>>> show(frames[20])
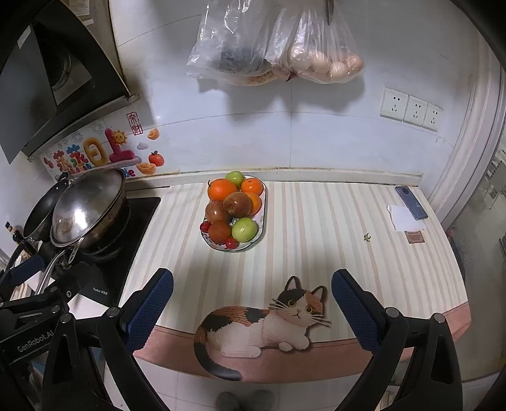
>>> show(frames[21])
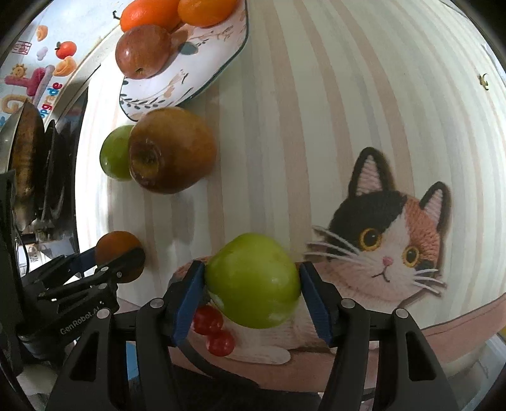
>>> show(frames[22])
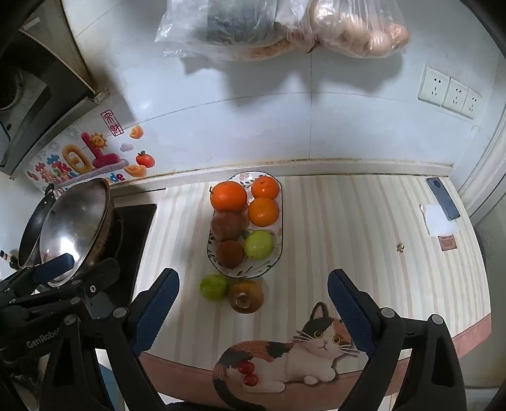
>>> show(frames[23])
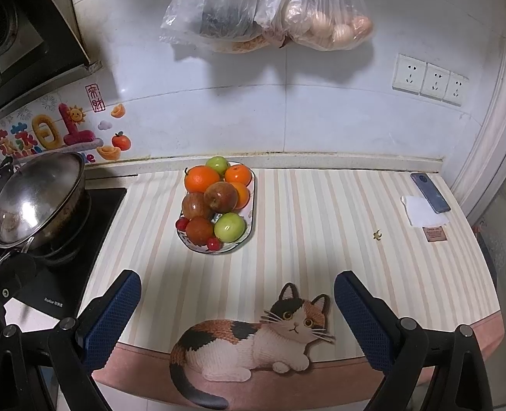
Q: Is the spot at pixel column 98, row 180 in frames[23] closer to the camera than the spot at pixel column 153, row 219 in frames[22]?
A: No.
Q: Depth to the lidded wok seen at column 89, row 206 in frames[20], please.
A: 38.3 cm.
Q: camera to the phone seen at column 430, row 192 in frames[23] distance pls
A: 55.2 cm.
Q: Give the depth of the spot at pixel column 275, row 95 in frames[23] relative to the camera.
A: 49.3 cm.
